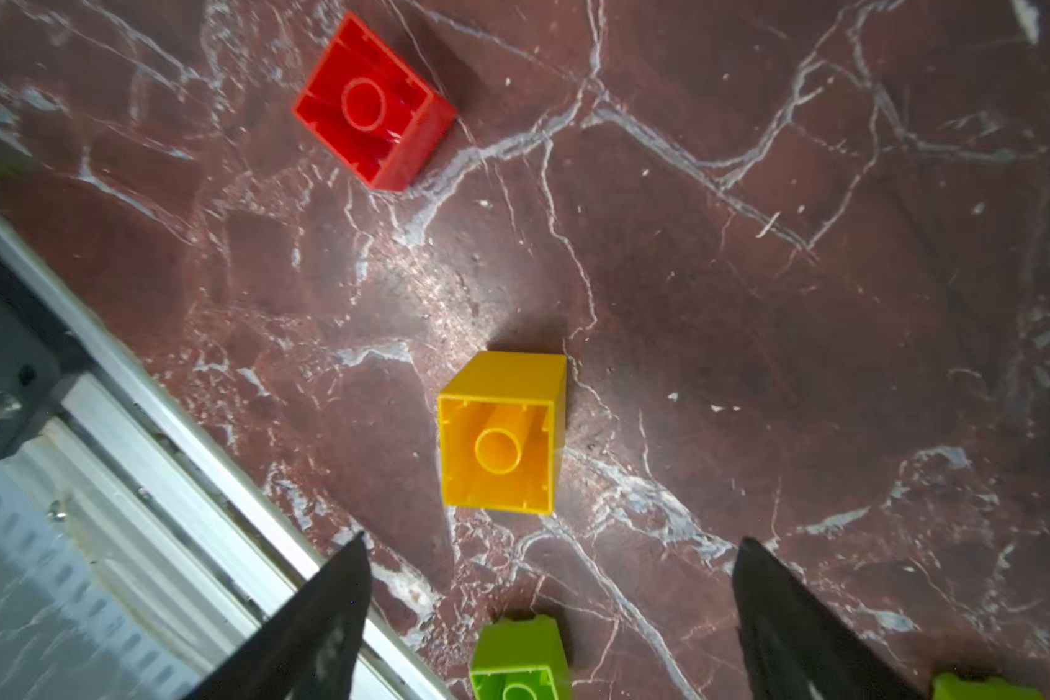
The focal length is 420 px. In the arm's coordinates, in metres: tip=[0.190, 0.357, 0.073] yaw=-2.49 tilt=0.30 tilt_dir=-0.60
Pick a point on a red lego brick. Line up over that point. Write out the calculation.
Red lego brick: at (367, 103)
Going straight down, the gripper lands at: (559, 503)
Offset right in the picture ≈ -0.059 m
Offset up in the picture ≈ 0.103 m
Picture right, in the arm's axes = (cos(yaw), sin(yaw)) = (cos(-2.49), sin(-2.49)) = (-0.795, -0.606)
Picture up, in the arm's axes = (-sin(yaw), cos(yaw)) = (0.606, -0.795)
Move = offset right × picture right + offset up × picture up = -0.059 × (-0.795, -0.606) + 0.103 × (0.606, -0.795) = (0.109, -0.046) m
New position = tip + move = (0.190, 0.357) + (0.109, -0.046) = (0.299, 0.311) m
Length of the move = √(0.109² + (-0.046)²) = 0.118 m
Lined up already (within 0.02 m)? 0.118 ≥ 0.02, so no
